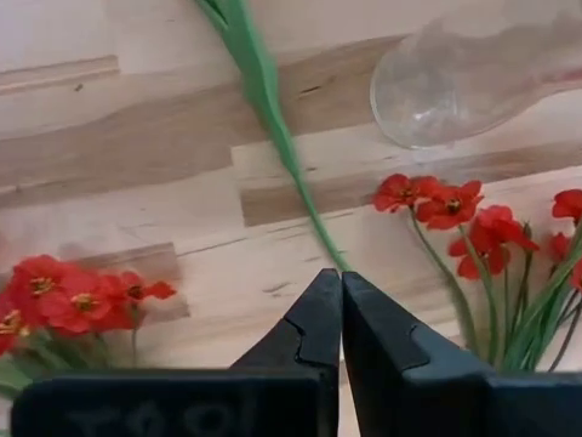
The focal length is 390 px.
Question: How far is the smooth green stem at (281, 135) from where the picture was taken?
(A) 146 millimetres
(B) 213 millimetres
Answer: B

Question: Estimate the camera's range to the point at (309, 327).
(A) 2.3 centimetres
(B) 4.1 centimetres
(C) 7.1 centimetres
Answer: C

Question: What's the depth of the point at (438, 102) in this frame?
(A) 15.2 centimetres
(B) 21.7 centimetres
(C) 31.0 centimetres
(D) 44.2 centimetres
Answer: B

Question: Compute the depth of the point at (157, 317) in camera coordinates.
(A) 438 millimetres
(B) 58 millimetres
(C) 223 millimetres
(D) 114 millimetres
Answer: C

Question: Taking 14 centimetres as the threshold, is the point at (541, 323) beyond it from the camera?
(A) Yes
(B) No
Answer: A

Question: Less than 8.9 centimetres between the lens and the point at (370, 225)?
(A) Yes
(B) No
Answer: B

